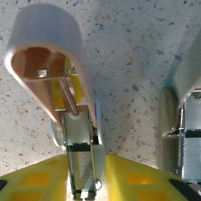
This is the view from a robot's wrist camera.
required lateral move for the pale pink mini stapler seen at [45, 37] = left
